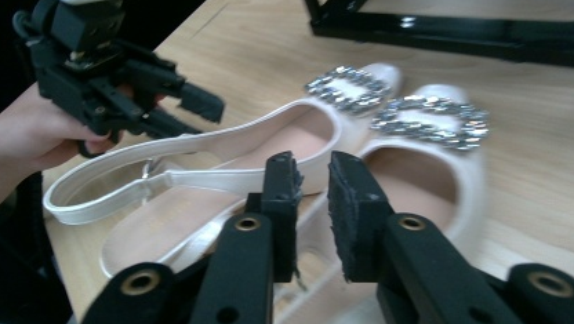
From where the picture was taken, pixel column 308, row 48 is about 324 millimeters away.
Measured from the camera, pixel column 189, row 59 is 429 millimeters away.
The camera sees pixel column 293, row 82 at a depth of 304 millimeters.
Pixel column 111, row 222 has a depth from the camera of 303 millimeters.
In camera coordinates, pixel column 36, row 47 has a depth of 208 millimeters.
